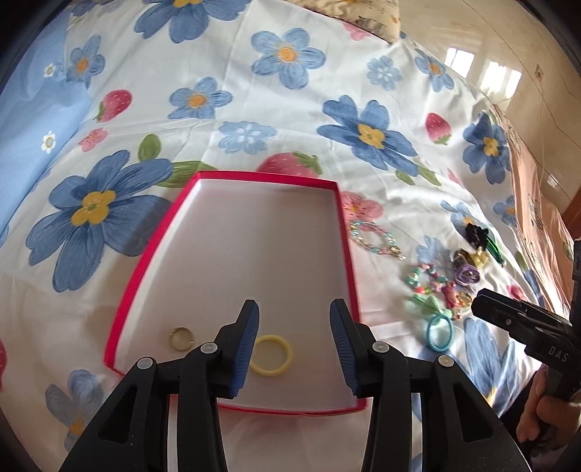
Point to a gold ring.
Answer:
(182,338)

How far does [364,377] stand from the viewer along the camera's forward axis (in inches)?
2.60

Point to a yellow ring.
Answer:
(272, 355)

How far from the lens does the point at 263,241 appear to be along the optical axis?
260mm

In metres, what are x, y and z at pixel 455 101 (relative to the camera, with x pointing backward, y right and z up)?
(-0.474, 0.535, 0.487)

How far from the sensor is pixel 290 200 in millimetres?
312

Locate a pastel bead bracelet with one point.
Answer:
(377, 240)

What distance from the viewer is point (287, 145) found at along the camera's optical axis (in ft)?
1.313

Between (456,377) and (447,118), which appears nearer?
(456,377)

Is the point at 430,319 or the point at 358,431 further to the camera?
the point at 430,319

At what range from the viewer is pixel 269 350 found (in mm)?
175

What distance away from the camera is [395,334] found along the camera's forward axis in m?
0.197

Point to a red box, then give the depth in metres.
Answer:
[341, 225], 0.262 metres

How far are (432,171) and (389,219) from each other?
325mm

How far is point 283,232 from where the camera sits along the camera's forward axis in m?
0.273

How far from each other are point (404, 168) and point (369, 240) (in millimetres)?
294

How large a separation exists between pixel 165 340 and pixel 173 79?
20.85 inches

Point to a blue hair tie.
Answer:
[439, 332]

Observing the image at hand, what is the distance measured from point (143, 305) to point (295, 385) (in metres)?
0.163

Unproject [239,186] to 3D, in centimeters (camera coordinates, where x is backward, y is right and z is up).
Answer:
(-31.7, -8.1, 9.2)

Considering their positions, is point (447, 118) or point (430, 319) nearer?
point (430, 319)

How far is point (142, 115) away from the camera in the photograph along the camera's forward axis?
1.152ft
